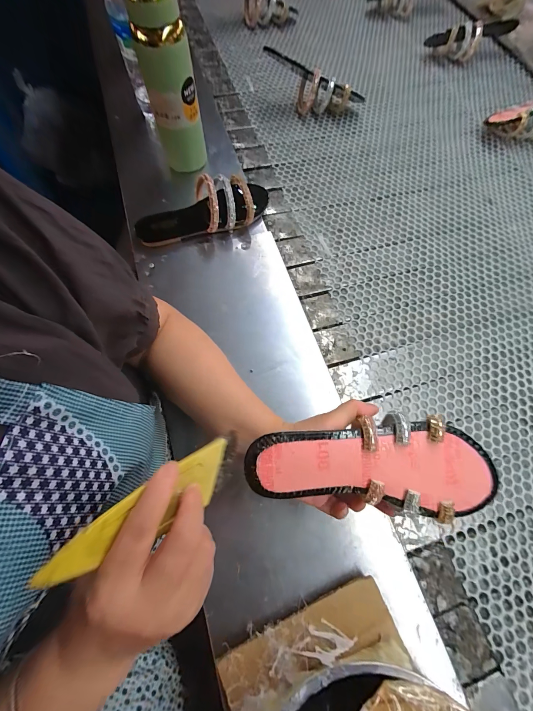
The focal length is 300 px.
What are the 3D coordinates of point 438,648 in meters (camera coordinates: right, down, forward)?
(0.187, 0.320, 0.323)

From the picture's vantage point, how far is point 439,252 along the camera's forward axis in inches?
22.17

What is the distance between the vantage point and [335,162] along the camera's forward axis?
665 mm

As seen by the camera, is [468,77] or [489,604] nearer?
[489,604]

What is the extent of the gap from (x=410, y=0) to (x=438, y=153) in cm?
61.2

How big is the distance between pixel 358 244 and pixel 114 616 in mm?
594

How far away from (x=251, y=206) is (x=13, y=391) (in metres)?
0.451

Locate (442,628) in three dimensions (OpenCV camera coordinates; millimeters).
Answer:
(208, 322, 349)

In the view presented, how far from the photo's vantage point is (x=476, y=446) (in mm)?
288

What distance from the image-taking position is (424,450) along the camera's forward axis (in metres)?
0.280

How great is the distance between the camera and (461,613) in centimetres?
35.3

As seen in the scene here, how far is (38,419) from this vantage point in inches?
7.54

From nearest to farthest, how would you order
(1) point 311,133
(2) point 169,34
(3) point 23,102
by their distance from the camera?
(2) point 169,34, (1) point 311,133, (3) point 23,102

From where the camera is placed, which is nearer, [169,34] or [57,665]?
[57,665]

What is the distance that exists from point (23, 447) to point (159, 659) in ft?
1.253

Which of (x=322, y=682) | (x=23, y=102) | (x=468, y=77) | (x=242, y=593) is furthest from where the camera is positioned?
(x=23, y=102)

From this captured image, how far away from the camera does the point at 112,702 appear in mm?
345

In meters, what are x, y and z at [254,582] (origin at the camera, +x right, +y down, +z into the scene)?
(-0.014, 0.262, 0.342)

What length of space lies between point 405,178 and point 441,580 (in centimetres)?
72.7

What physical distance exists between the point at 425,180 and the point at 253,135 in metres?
0.393

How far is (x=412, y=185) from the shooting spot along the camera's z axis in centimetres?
64.4

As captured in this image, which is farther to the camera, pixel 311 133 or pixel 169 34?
pixel 311 133

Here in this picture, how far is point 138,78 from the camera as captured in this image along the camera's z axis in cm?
56.3
